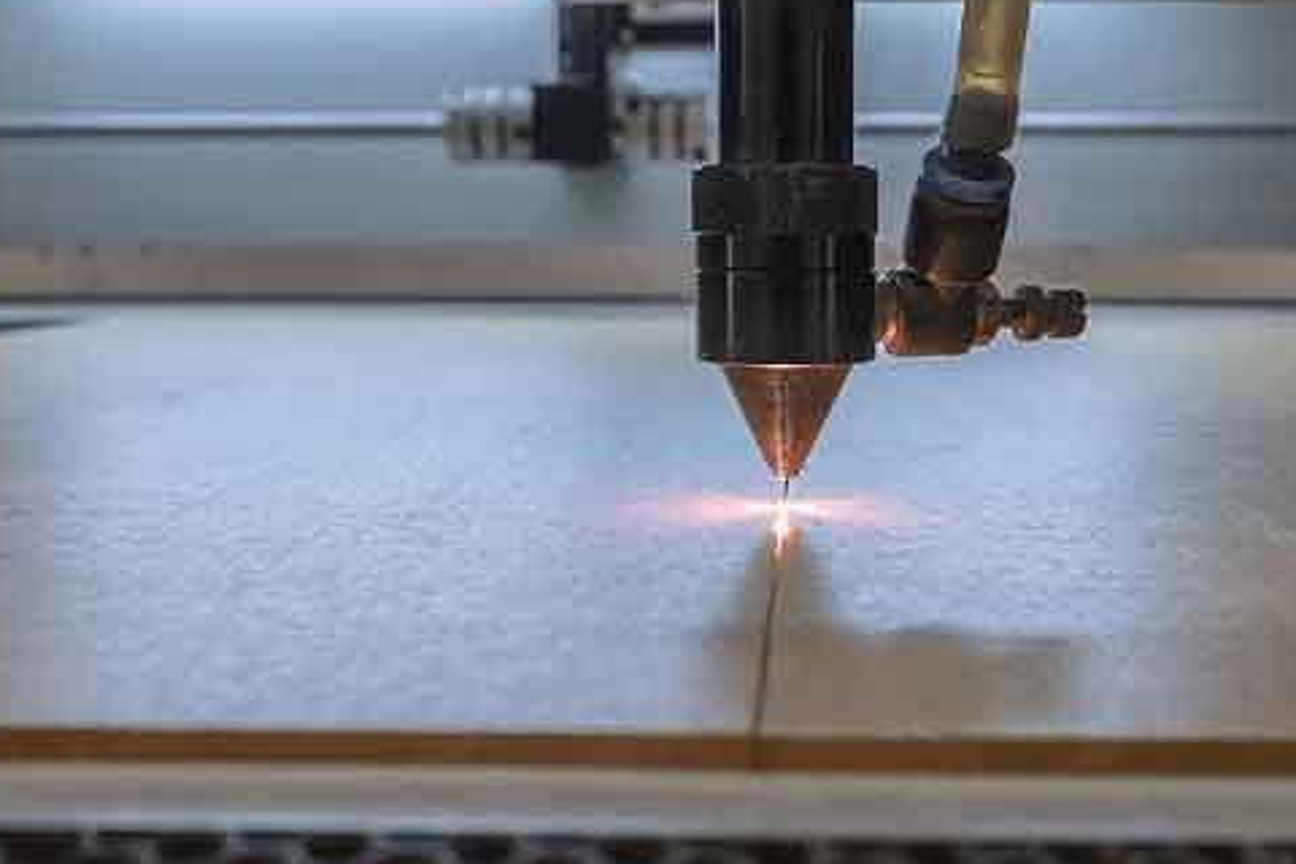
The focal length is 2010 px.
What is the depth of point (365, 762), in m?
0.251
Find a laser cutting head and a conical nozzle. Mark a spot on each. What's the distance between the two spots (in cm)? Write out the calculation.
Laser cutting head: pixel (787, 292), depth ≈ 30.6 cm
Conical nozzle: pixel (787, 409), depth ≈ 32.6 cm
Difference across the image ≈ 1.8 cm
Depth difference = 32.6 - 30.6 = 2.0 cm
Distance = sqrt(difference across the image^2 + depth difference^2) = sqrt(1.8^2 + 2.0^2) = 2.7 cm
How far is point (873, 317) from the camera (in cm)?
31.4
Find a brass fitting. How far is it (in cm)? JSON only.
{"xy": [967, 314], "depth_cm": 32.6}
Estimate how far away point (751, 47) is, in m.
0.306
